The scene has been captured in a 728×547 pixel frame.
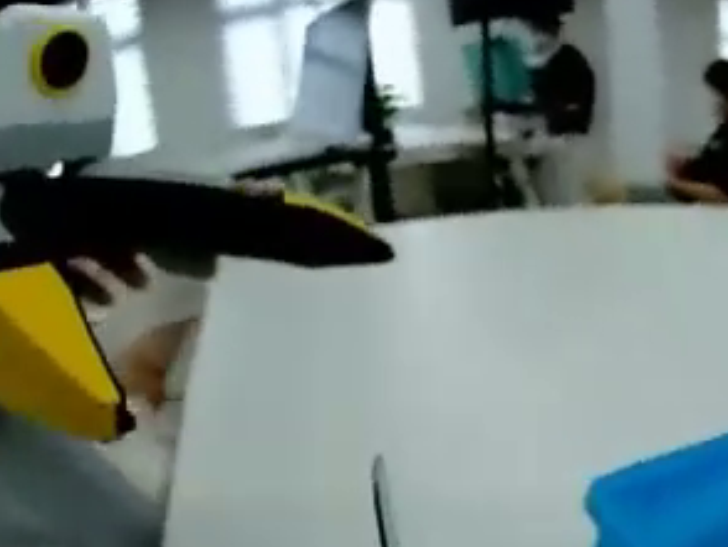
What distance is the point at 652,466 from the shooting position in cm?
15.3

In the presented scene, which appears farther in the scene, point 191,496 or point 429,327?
point 429,327

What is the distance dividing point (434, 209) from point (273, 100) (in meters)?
1.99

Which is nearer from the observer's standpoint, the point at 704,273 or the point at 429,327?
the point at 429,327

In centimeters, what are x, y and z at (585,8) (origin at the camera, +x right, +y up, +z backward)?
(178.5, 241.4, -386.4)

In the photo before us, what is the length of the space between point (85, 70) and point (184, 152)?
163.08 inches

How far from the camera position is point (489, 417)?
0.28 meters

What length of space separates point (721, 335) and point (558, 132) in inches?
82.62

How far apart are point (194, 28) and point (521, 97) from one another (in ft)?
10.02

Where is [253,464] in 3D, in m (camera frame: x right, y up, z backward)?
(-0.060, -0.099, -0.261)

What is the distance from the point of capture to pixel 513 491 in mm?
220

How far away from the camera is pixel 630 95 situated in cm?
348.5

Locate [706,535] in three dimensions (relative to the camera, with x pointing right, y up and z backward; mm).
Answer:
(146, -104, -167)

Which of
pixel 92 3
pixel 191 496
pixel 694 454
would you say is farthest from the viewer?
pixel 92 3

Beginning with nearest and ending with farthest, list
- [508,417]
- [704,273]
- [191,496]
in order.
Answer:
[191,496] → [508,417] → [704,273]

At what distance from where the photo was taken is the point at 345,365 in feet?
1.17

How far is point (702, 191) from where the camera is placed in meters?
1.68

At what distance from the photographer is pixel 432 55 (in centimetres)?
397.7

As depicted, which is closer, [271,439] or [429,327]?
[271,439]

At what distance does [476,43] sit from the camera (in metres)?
1.82

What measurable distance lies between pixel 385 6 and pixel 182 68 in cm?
162.9

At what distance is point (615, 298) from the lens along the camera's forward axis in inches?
16.90
